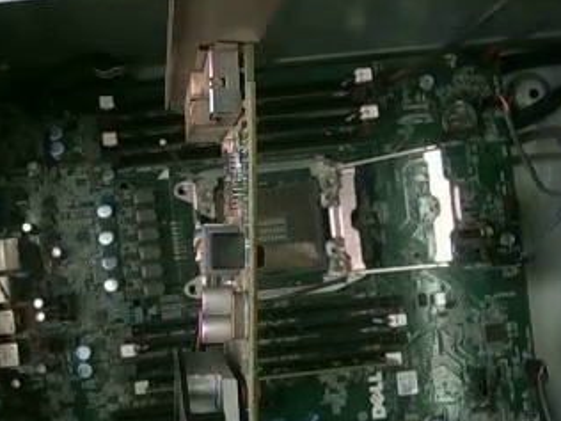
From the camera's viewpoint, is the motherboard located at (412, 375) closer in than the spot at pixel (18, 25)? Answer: no
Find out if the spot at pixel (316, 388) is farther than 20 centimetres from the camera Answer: yes
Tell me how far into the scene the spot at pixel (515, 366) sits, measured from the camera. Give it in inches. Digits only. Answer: 16.3
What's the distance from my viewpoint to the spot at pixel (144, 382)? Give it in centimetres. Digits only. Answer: 36.3
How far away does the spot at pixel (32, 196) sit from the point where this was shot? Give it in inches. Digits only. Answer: 15.1
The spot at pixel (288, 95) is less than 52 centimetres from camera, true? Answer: yes
